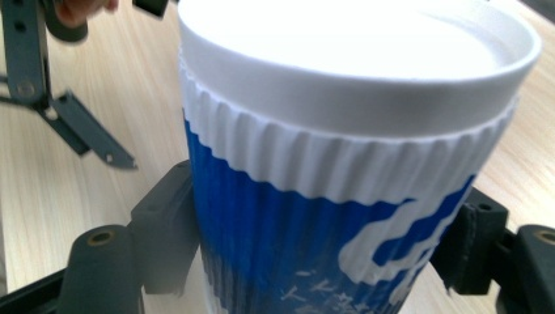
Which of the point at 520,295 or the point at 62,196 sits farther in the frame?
the point at 62,196

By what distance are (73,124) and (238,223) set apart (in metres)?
0.096

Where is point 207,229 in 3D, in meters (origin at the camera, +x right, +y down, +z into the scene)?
(-0.016, 0.017, 0.065)

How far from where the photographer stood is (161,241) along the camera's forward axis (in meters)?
0.066

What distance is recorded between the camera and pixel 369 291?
0.198ft

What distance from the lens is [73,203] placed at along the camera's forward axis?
22.3 centimetres

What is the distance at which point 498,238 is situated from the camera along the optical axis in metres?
0.072

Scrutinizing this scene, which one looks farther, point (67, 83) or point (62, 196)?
point (67, 83)

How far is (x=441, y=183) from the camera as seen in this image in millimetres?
48

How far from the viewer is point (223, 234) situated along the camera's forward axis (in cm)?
6.1

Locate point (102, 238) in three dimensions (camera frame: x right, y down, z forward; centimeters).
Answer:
(-3.8, 1.8, 6.2)

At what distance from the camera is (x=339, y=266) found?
2.17 inches

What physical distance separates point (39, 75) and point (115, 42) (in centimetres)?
23.6

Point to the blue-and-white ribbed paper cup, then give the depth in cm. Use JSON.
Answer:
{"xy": [340, 196], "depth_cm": 4.7}

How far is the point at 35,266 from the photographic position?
20.2cm

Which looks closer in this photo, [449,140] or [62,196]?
[449,140]
